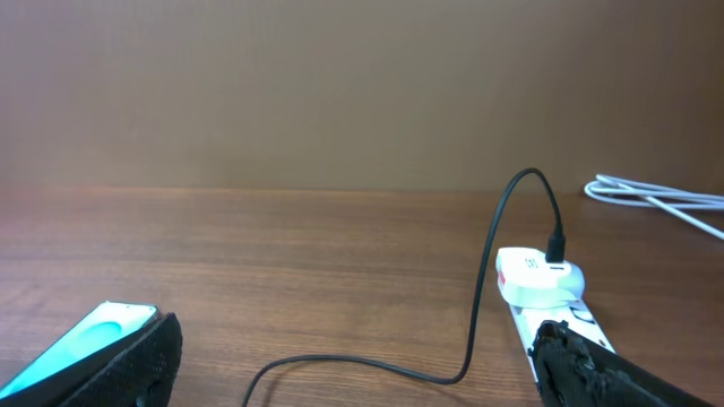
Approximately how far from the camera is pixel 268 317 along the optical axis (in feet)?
1.199

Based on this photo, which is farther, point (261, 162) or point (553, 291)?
point (261, 162)

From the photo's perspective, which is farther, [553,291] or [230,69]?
[230,69]

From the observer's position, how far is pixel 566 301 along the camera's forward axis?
0.326 metres

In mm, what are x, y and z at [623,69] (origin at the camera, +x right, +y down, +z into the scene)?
(389, -195, 532)

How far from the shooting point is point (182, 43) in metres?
0.569

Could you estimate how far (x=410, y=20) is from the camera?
0.528 m

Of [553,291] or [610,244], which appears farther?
[610,244]

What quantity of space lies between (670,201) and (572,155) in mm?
158

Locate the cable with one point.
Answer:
(476, 305)

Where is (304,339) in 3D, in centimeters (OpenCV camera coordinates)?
(-4.9, 12.7, 33.8)

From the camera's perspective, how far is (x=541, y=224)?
525mm

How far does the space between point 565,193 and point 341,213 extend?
1.249 feet

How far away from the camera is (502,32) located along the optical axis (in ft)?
1.722

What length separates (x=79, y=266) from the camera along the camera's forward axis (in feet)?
1.482

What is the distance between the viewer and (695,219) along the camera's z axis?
0.500 meters

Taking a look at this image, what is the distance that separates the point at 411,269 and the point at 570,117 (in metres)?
0.369

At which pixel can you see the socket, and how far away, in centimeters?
(549, 284), 32.0 centimeters

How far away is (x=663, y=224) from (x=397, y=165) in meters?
0.396
